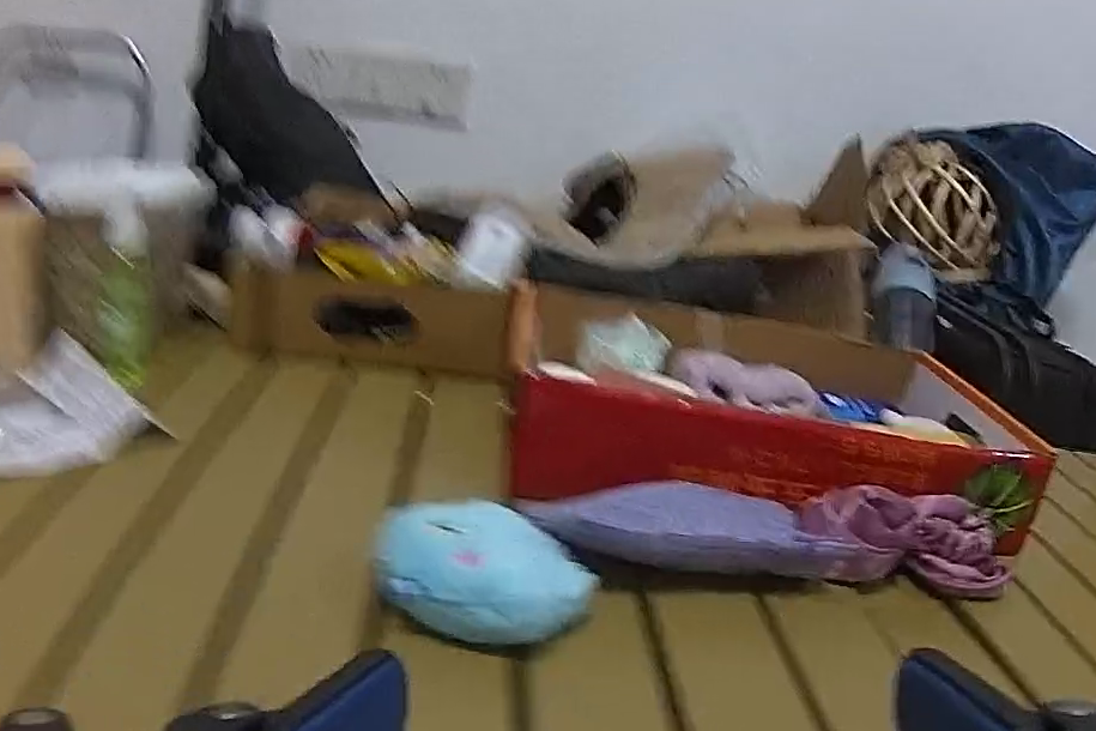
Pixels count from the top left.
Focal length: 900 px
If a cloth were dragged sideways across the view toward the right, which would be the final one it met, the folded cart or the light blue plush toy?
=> the light blue plush toy
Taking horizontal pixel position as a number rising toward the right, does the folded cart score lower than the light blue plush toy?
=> yes
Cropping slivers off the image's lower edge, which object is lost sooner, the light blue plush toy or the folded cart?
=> the light blue plush toy
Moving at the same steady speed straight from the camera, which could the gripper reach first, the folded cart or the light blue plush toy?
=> the light blue plush toy
